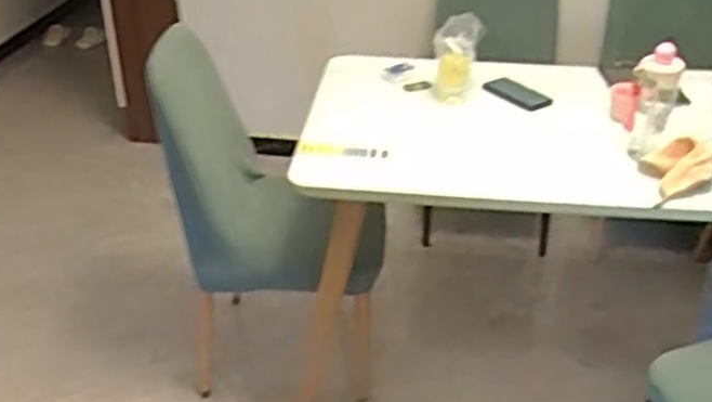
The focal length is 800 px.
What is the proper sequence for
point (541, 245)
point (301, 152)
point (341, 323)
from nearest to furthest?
point (301, 152) < point (341, 323) < point (541, 245)

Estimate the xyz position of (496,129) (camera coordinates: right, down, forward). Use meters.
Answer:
(0.313, -0.160, 1.788)

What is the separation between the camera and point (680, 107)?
189.1 cm

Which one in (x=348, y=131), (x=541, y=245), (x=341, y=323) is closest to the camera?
(x=348, y=131)

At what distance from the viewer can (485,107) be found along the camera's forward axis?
185.1cm

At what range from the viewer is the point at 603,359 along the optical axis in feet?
7.602

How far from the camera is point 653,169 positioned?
63.10 inches

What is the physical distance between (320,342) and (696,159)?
1000 millimetres

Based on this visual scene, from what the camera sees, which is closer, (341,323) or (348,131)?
(348,131)

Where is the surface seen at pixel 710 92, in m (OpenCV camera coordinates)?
(0.854, -0.261, 1.924)

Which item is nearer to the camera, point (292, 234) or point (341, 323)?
point (292, 234)

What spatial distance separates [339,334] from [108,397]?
2.033ft

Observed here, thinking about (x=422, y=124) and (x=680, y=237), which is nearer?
(x=422, y=124)

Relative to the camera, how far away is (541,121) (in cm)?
177.7

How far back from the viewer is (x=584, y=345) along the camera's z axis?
7.790 feet

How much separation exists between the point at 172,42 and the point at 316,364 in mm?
890

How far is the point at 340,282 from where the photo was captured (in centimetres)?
186.5

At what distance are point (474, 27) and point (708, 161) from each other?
0.556 metres

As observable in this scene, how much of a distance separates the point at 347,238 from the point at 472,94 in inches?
18.01

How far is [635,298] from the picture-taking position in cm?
241.9

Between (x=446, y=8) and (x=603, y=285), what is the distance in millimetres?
984

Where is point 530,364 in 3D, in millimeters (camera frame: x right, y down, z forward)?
(521, 487, 2382)

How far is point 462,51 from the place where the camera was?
1.759m
